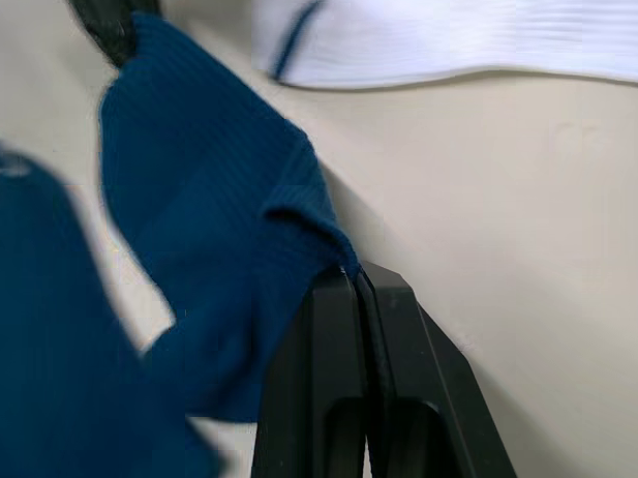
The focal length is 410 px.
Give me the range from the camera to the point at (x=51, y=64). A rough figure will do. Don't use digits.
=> twenty-one centimetres
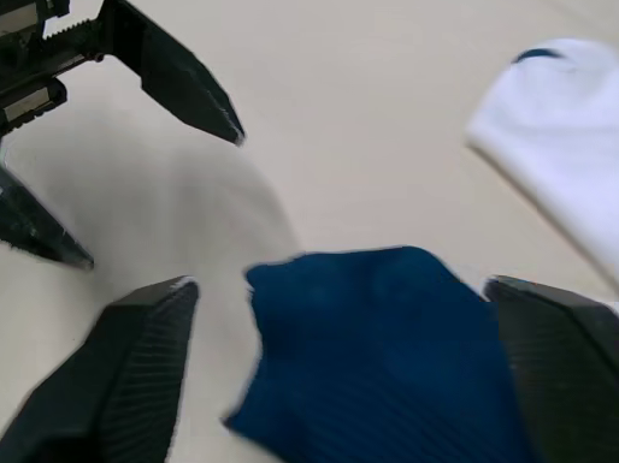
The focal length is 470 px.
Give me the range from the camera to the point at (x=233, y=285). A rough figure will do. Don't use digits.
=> twenty centimetres
